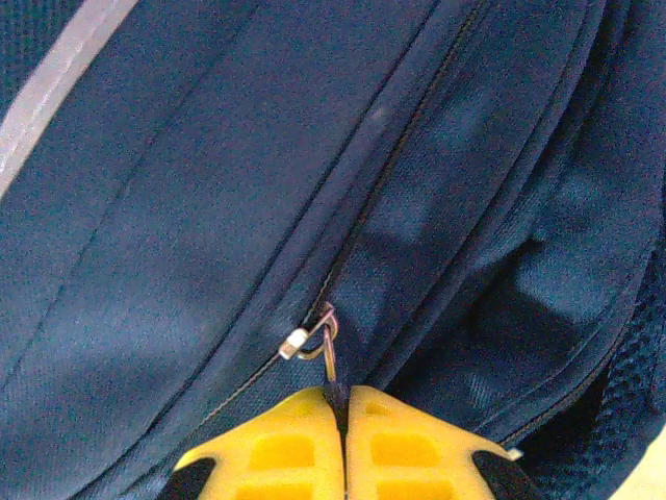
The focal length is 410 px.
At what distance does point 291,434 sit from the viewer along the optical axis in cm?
7.1

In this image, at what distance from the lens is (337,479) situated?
58mm

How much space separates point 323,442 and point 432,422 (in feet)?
0.067

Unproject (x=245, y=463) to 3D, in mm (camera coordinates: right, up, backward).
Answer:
(-14, -34, -64)

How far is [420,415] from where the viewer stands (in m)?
0.076

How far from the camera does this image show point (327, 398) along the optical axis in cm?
8.5

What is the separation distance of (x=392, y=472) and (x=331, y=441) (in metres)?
0.013

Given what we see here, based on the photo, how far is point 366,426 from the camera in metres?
0.072

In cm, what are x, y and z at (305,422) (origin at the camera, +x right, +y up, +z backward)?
(-0.6, -3.1, -7.4)

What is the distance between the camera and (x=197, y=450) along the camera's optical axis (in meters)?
0.066

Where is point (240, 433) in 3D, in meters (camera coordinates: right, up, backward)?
(-0.017, -0.032, -0.071)

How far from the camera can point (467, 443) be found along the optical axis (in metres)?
0.065

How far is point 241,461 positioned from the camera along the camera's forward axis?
0.064m

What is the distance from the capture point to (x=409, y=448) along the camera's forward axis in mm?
71
